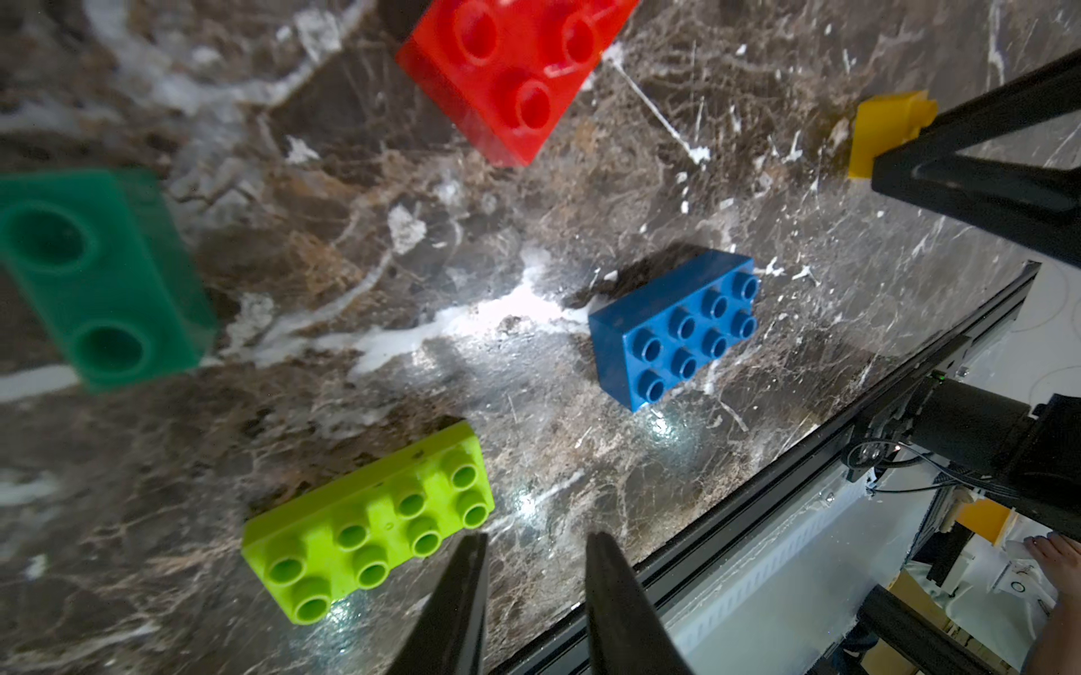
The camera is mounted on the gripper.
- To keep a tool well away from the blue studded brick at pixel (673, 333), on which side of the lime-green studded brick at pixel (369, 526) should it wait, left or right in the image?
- left
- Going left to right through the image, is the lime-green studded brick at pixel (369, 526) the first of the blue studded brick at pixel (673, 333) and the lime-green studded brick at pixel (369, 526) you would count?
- yes
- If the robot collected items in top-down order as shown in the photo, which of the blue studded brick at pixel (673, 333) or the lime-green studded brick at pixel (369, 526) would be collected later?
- the lime-green studded brick
